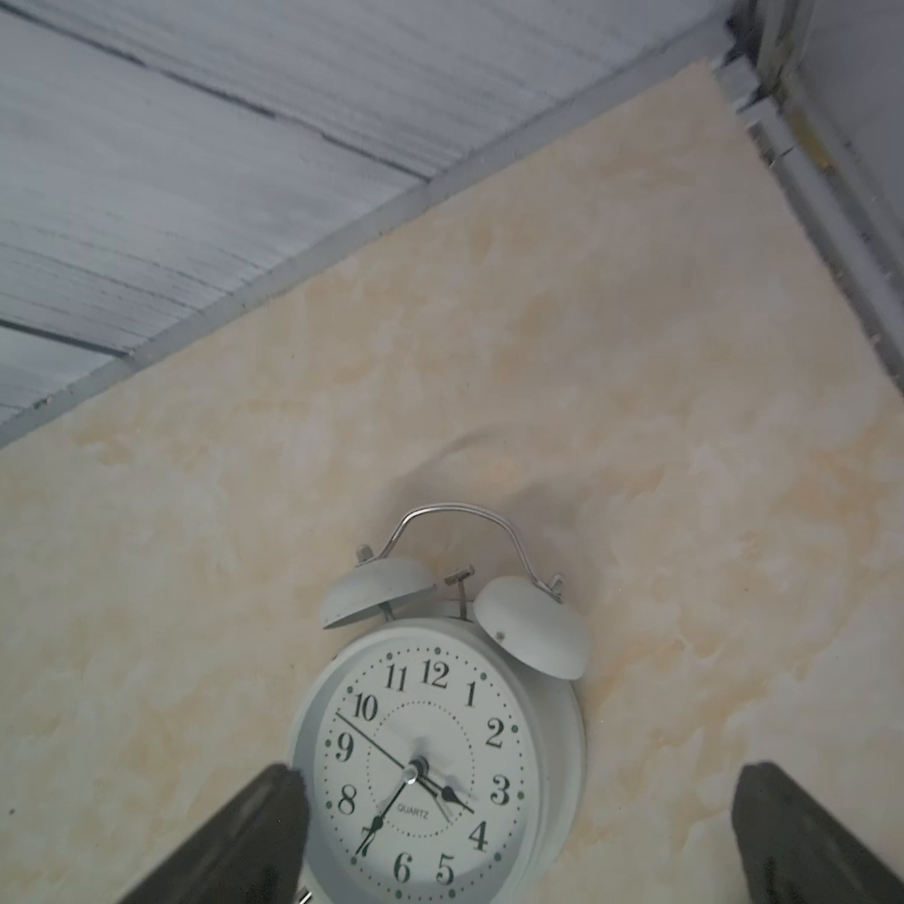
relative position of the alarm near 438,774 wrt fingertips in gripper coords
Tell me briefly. 3.1 cm to the left, 8.1 cm down and 5.6 cm forward to get there.
